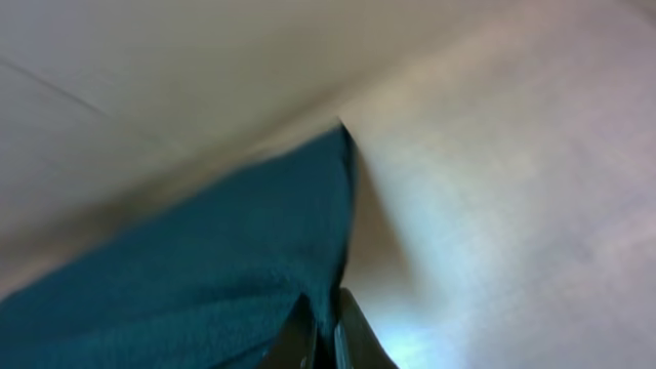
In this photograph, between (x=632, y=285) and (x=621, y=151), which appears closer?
(x=632, y=285)

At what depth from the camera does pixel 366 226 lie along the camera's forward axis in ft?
1.641

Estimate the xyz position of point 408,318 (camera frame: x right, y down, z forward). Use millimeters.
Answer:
(111, 180, 441)

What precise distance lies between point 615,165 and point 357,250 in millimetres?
350

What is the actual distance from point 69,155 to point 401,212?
0.456 m

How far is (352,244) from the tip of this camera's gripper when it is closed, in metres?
0.409

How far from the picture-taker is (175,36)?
1.178 feet

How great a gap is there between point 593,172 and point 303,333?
0.499 m

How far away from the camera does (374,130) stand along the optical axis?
54.7 centimetres

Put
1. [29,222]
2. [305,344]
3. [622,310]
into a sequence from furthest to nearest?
[29,222] > [622,310] > [305,344]

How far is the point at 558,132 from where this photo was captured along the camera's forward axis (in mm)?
450

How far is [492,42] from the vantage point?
526 millimetres

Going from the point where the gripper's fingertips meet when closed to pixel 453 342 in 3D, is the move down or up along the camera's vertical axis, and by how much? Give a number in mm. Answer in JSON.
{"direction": "down", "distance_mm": 165}

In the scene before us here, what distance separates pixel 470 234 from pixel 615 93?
270 mm

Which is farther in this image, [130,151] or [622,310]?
[130,151]

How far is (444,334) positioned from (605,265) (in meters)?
0.204

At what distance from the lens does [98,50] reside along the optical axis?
33.7 cm

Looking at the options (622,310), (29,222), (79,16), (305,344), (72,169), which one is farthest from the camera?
(29,222)

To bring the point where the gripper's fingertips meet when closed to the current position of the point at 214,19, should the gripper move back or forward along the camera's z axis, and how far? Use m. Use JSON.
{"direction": "forward", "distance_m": 0.267}

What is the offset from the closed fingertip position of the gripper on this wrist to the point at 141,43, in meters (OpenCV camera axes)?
(-0.194, -0.183, 0.255)

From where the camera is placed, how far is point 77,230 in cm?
56.3

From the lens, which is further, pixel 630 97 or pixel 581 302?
pixel 630 97

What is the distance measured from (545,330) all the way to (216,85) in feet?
1.657

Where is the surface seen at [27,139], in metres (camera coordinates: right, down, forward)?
(-0.348, -0.051, 0.385)

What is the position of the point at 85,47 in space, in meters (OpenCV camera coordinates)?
(-0.239, -0.135, 0.329)

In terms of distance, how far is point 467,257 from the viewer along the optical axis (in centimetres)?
44.0

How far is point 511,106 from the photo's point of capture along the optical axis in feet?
1.585
